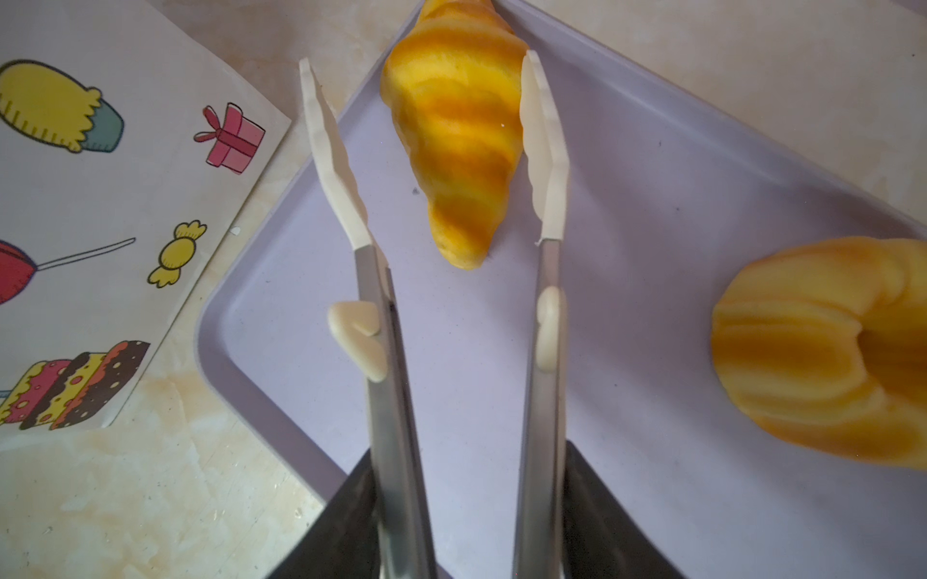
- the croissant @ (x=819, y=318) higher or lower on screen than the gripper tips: Higher
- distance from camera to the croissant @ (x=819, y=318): 4.8 inches
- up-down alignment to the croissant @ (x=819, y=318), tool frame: Up 0.9 inches
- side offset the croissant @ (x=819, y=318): Right 5.2 inches
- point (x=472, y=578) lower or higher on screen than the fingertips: Lower
